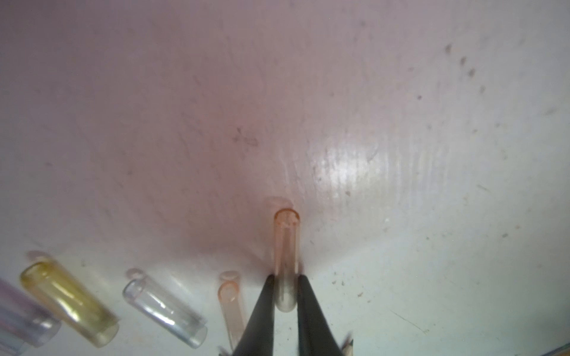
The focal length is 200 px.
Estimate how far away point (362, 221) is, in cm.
8.3
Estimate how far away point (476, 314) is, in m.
0.131
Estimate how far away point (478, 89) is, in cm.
6.1
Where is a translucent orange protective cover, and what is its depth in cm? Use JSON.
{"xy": [286, 244], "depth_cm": 8.5}
